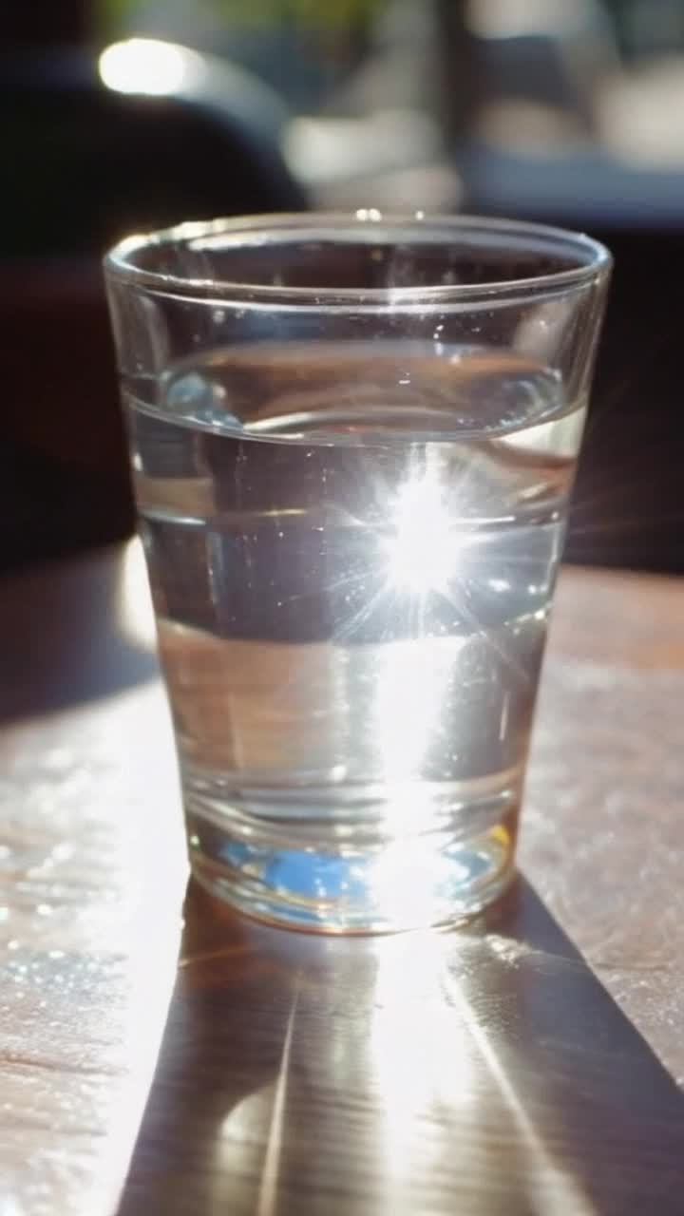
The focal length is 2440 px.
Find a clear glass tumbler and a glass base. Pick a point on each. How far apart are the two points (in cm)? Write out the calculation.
Clear glass tumbler: pixel (354, 541), depth ≈ 39.2 cm
Glass base: pixel (351, 872), depth ≈ 40.9 cm
Difference in the image plane ≈ 5.5 cm
Depth difference = 40.9 − 39.2 = 1.7 cm
Total distance = √(difference in the image plane² + depth difference²) = √(5.5² + 1.7²) = 5.8 cm
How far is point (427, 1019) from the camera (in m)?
0.377
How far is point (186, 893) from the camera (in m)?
0.418
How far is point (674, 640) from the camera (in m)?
0.536
